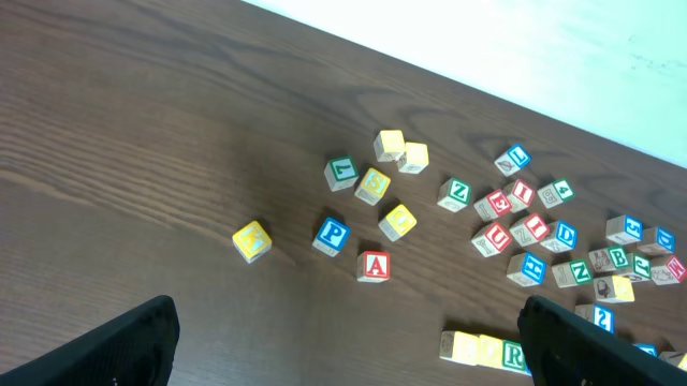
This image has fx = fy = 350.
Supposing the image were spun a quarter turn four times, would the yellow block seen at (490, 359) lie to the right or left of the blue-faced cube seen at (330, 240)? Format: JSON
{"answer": "right"}
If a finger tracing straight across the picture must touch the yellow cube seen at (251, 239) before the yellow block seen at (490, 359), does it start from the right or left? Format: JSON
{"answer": "left"}
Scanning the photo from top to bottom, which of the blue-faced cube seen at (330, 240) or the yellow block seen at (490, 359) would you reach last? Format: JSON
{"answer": "the yellow block"}
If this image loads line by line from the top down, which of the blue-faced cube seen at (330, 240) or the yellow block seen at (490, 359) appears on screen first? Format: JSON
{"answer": "the blue-faced cube"}
